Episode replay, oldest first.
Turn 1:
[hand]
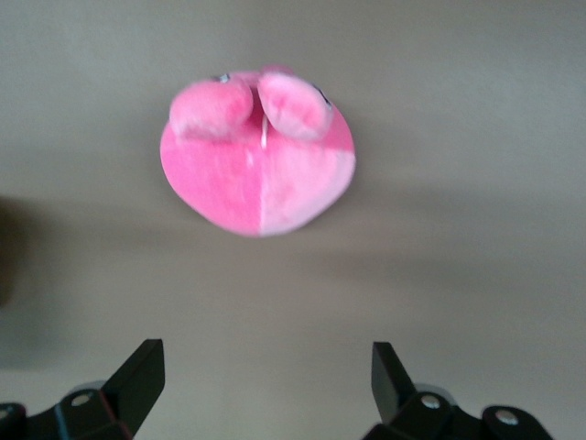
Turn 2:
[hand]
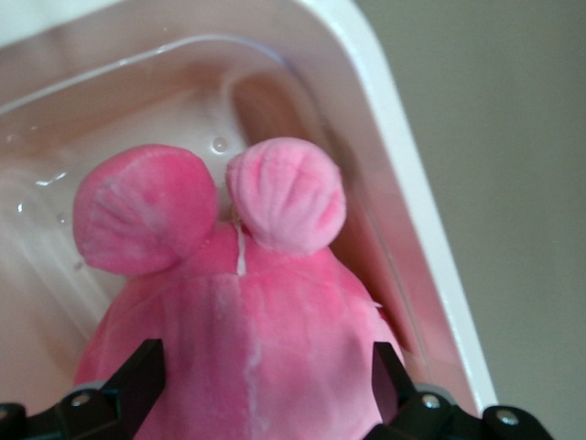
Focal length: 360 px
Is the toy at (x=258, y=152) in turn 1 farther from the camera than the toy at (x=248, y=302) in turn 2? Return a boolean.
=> True
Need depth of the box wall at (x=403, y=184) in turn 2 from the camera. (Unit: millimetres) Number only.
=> 142
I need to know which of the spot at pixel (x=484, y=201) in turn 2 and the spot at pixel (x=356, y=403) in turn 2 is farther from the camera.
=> spot at pixel (x=484, y=201) in turn 2
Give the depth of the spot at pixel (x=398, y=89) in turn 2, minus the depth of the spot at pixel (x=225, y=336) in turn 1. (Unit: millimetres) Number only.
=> -216
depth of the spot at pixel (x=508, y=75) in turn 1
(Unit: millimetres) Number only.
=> 393
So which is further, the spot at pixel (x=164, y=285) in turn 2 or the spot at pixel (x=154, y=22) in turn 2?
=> spot at pixel (x=164, y=285) in turn 2
